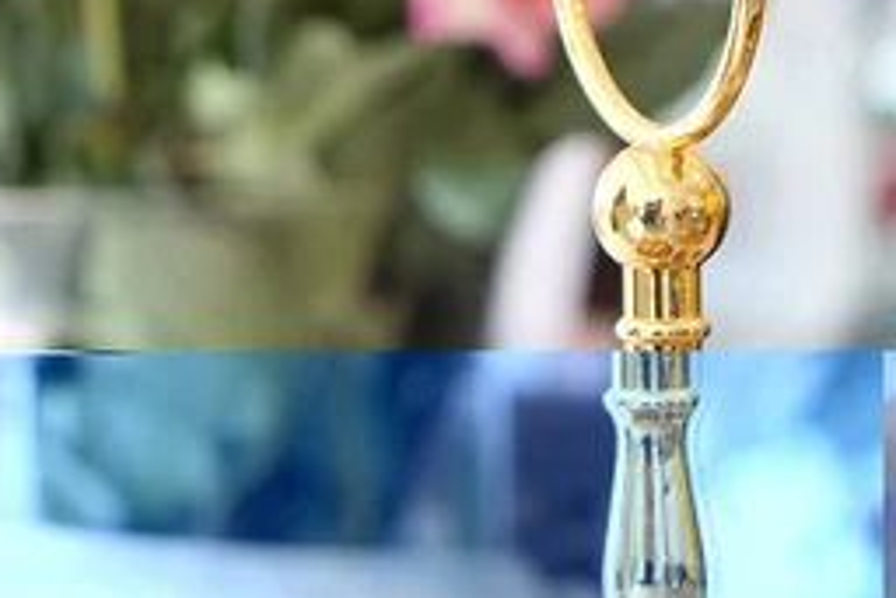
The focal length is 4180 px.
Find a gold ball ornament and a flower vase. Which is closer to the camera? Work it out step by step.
Gold ball ornament: at (659, 208), depth ≈ 54.3 cm
Flower vase: at (99, 267), depth ≈ 86.8 cm
Compare the depths: 54.3 < 86.8
Answer: gold ball ornament
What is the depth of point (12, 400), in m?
0.869
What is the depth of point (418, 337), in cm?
90.4
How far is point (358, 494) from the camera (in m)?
0.903
